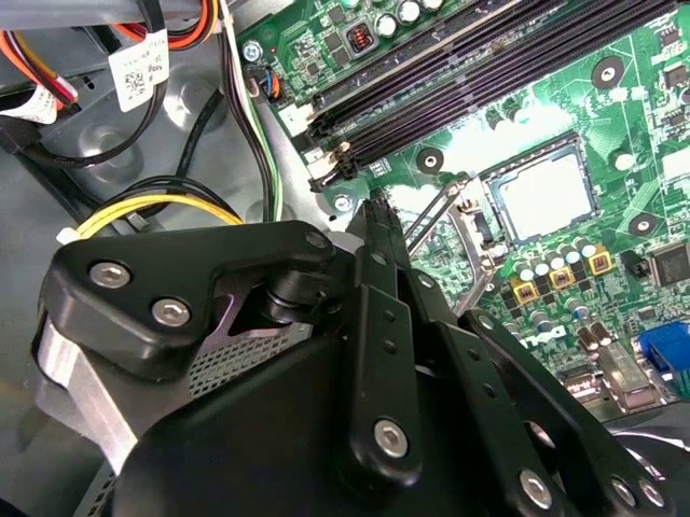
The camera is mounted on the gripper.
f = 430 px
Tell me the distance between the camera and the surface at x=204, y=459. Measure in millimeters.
55
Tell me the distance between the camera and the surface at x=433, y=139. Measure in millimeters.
184
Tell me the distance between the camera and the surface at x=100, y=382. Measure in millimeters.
68
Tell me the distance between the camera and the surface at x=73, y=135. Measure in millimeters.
197
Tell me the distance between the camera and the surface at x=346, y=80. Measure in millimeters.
165
